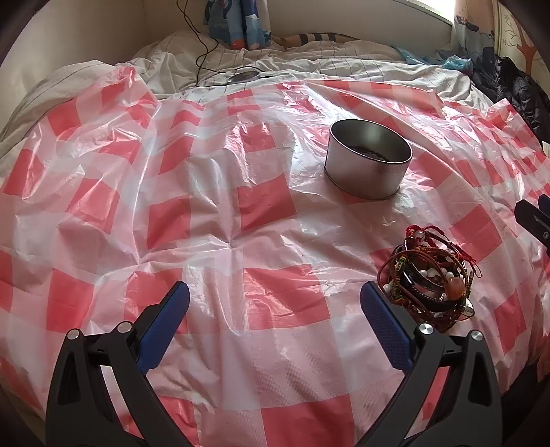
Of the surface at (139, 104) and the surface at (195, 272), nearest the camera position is the surface at (195, 272).
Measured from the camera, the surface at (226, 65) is 59 cm away.
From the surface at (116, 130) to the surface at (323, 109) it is 35 cm.
